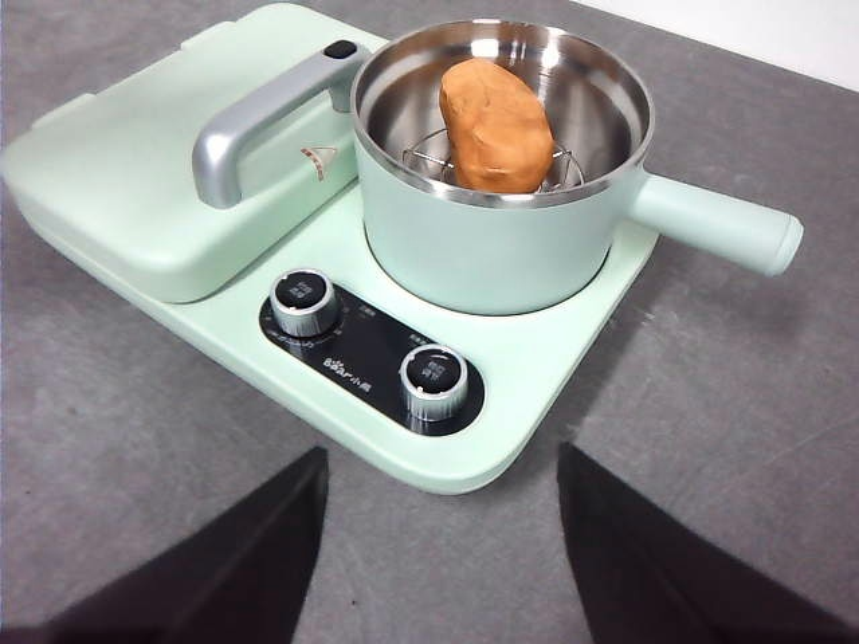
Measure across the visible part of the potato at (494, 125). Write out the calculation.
Actual size ≈ 5.5 cm
Endpoints: (447, 136), (546, 115)
Size in the image = √((546 − 447)² + (136 − 115)²) = 101 px
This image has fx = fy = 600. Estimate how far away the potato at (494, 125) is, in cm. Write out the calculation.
Depth = focal length × actual size / size in the image = 600 × 5.5 / 101 = 32.7 cm
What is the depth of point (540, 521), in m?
0.33
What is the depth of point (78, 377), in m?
0.37
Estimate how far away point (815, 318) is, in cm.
41.6
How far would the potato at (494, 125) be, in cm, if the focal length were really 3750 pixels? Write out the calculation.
Depth = focal length × actual size / size in the image = 3750 × 5.5 / 101 = 204.2 cm
